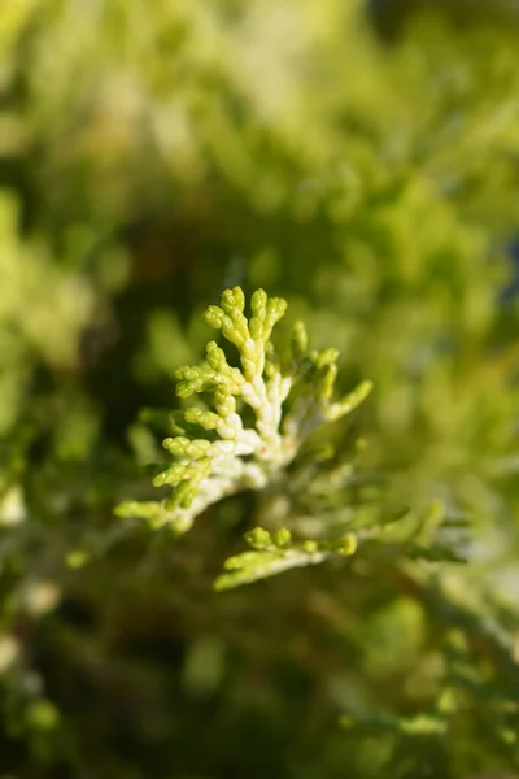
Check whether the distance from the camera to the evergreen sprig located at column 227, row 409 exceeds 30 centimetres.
No
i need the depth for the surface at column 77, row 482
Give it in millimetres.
It's roughly 163 millimetres from the lens.
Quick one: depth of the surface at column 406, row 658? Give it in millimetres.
179 millimetres or so.
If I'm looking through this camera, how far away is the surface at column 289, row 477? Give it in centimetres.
About 15.2 centimetres from the camera.
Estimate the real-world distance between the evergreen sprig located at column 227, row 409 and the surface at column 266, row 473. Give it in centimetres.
Roughly 1.9 centimetres.
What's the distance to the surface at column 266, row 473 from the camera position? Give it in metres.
Depth: 0.148 metres.
